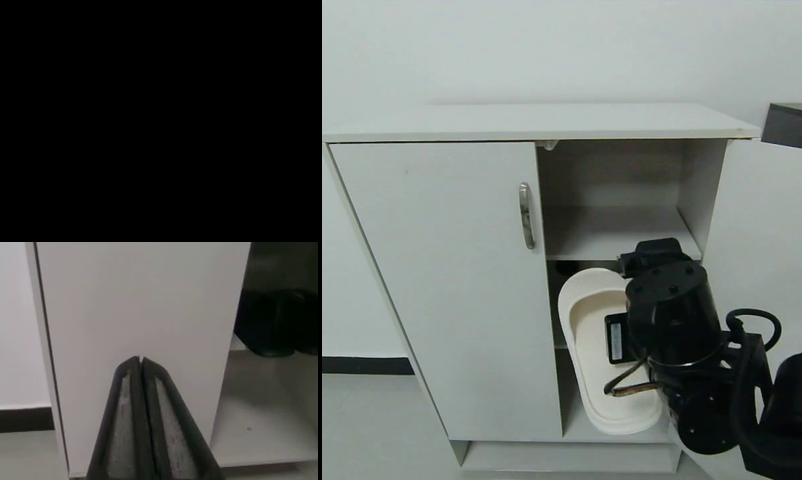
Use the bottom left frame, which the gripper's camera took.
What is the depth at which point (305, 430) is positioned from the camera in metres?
0.836

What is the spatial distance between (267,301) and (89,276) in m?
0.412

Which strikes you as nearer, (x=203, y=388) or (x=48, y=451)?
(x=203, y=388)

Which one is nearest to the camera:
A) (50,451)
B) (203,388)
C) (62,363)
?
(62,363)

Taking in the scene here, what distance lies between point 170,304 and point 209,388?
0.174m

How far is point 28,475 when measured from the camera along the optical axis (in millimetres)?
838

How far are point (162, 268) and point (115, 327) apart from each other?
10.3 cm

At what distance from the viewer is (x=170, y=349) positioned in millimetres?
551

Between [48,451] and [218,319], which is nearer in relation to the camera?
[218,319]

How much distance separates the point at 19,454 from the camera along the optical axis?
34.60 inches

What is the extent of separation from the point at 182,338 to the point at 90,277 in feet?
0.543

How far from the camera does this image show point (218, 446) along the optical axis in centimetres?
77.3

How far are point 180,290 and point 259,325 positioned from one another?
0.807ft

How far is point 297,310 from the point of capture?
0.731 m

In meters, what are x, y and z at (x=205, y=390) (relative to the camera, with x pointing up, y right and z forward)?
(-0.051, 0.074, 0.612)

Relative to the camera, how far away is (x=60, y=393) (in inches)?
21.59

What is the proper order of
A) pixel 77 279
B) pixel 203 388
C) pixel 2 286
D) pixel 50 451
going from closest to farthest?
pixel 77 279
pixel 203 388
pixel 2 286
pixel 50 451

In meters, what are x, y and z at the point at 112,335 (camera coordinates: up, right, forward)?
(0.037, -0.069, 0.515)

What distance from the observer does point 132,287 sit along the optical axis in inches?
19.03

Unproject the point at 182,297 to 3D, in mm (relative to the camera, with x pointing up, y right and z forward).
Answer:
(87, 29, 507)

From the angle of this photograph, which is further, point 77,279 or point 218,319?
point 218,319

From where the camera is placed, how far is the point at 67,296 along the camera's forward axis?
466 millimetres

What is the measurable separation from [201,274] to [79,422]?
0.306 metres
